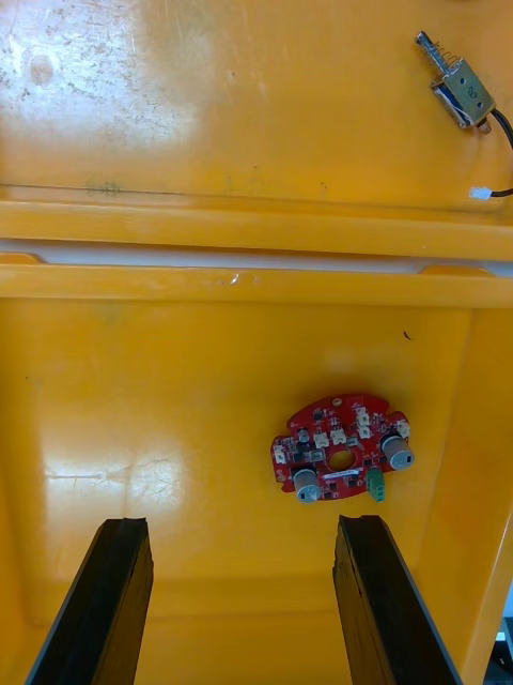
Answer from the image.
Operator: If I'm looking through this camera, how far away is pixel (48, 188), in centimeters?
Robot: around 22.2 cm
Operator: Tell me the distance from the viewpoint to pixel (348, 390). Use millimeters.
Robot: around 271 mm
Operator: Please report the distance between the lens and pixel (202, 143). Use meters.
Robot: around 0.221 m
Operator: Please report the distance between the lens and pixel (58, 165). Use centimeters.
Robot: around 21.9 cm
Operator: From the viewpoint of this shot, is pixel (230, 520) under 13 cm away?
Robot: no
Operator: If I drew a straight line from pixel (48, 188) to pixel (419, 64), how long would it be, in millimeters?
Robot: around 205 mm
